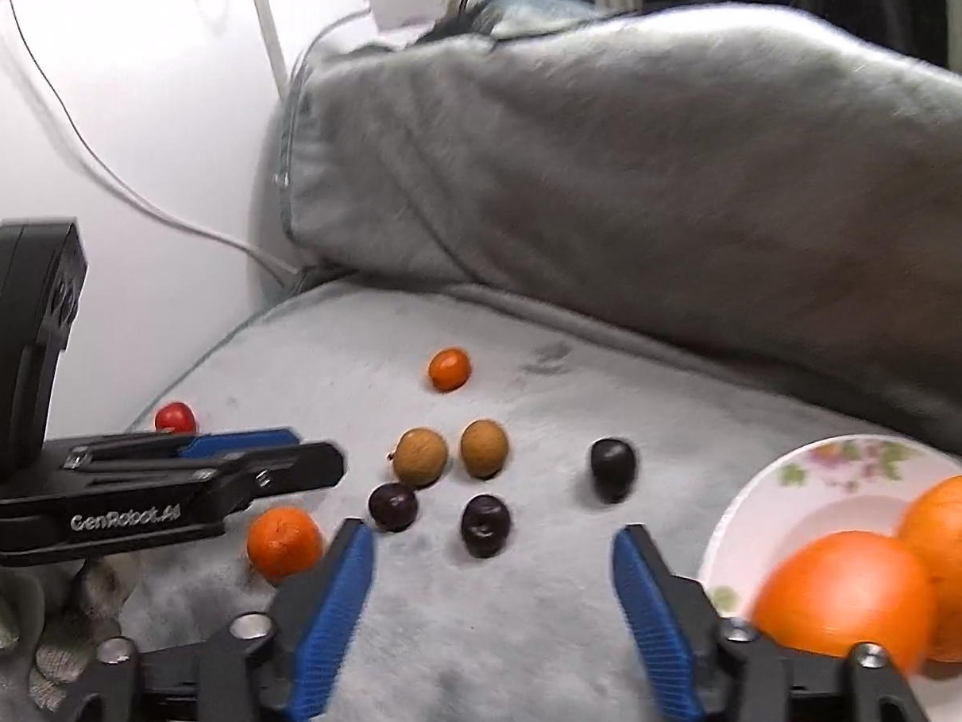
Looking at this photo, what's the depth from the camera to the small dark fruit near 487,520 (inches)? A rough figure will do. 8
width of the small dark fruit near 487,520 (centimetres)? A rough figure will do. 2
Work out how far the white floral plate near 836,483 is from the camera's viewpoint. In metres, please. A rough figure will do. 0.18
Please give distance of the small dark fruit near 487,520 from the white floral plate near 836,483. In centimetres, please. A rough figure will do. 16
